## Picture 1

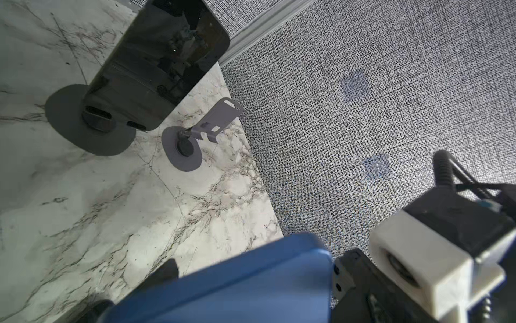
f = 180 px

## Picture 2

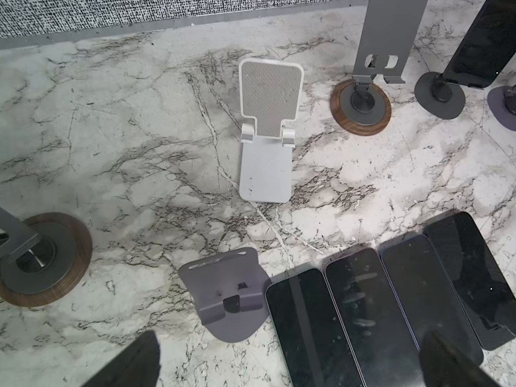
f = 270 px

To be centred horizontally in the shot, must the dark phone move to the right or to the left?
left
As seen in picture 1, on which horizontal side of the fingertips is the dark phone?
left
